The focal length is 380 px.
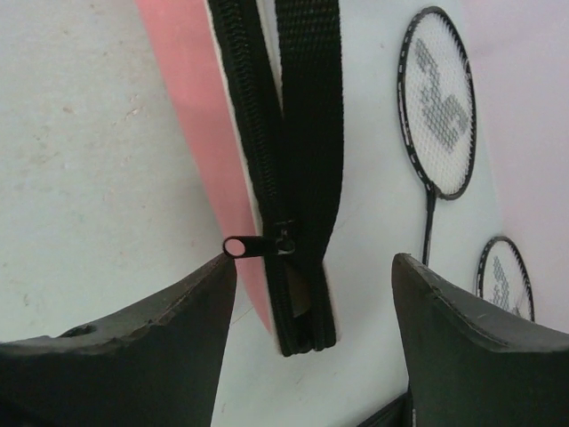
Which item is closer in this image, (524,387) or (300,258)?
(524,387)

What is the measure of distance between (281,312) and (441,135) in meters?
0.366

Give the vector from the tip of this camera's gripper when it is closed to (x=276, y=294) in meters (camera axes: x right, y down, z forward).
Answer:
(-0.014, 0.014, 0.002)

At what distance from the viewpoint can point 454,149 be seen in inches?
18.32

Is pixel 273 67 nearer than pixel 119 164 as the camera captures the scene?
Yes

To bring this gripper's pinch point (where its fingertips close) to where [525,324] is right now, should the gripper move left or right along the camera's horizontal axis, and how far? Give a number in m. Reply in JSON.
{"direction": "right", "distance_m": 0.038}

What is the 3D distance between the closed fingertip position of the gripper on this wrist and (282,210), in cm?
2.4

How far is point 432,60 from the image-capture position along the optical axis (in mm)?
438

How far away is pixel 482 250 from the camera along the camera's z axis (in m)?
0.517

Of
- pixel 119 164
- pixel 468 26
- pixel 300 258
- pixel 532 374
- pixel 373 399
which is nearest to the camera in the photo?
pixel 532 374

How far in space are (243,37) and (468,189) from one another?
46.3 cm

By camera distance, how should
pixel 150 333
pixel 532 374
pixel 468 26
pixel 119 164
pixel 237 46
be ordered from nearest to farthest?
pixel 532 374, pixel 150 333, pixel 237 46, pixel 119 164, pixel 468 26

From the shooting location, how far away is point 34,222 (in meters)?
0.166

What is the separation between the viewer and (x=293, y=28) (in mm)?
103

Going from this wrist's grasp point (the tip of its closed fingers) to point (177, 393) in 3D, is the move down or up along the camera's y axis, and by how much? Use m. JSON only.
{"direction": "down", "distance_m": 0.023}

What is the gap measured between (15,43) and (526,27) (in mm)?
579

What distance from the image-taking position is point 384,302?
0.340m

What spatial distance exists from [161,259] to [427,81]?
14.20 inches

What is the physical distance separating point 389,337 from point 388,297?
0.036m

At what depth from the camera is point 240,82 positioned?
12.4cm

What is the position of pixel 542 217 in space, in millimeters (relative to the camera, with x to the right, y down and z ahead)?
(404, 6, 565)

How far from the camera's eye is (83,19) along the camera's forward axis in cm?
18.4

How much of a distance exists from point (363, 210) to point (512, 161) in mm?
381

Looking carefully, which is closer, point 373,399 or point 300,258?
point 300,258

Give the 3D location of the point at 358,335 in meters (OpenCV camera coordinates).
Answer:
(0.061, 0.101, 0.311)

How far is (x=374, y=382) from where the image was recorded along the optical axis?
32.2 centimetres

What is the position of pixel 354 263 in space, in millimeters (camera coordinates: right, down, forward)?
(58, 41, 313)
